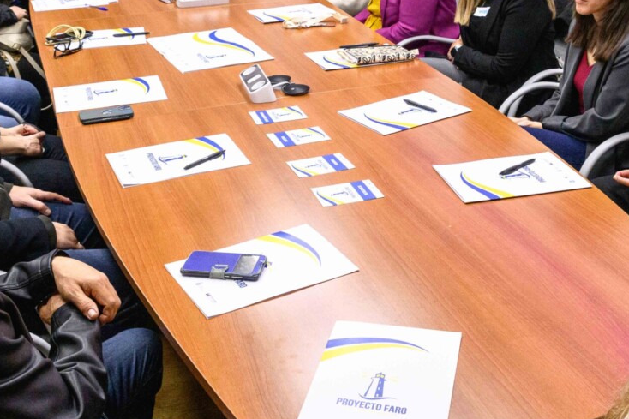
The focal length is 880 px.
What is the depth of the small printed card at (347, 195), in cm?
220.9
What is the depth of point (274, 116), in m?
2.75
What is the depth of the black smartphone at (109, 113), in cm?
272.7
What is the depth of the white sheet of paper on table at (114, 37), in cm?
360.7
